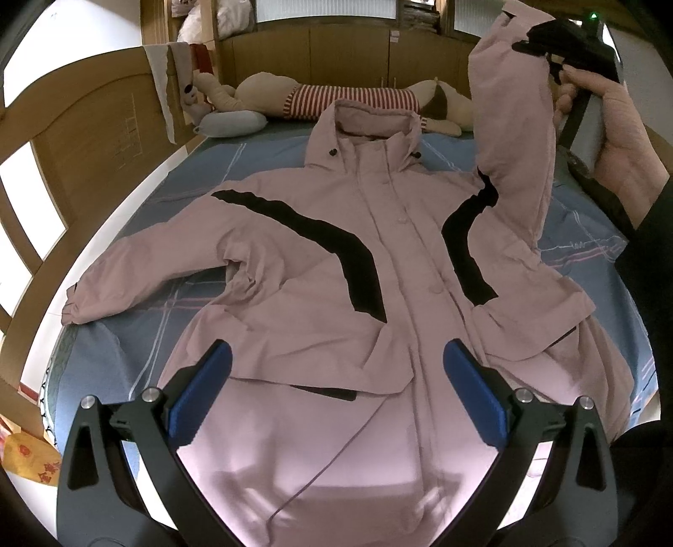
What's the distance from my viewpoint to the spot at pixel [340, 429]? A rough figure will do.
approximately 18 cm
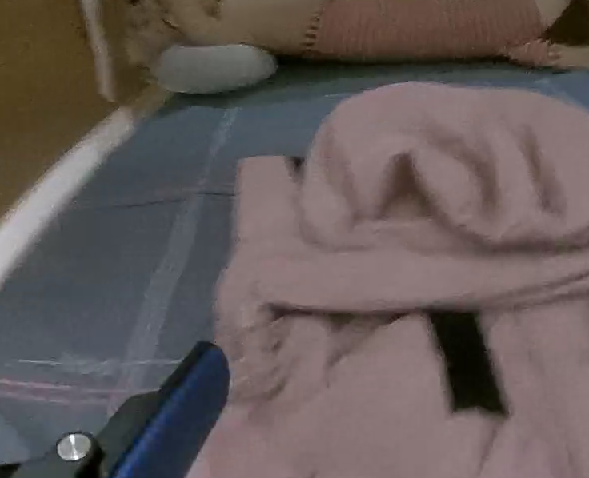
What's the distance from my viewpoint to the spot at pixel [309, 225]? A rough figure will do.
approximately 40 cm
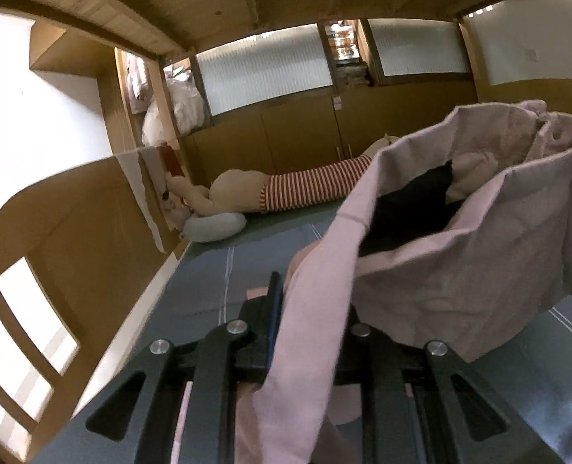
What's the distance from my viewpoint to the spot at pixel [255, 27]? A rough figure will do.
approximately 95 cm
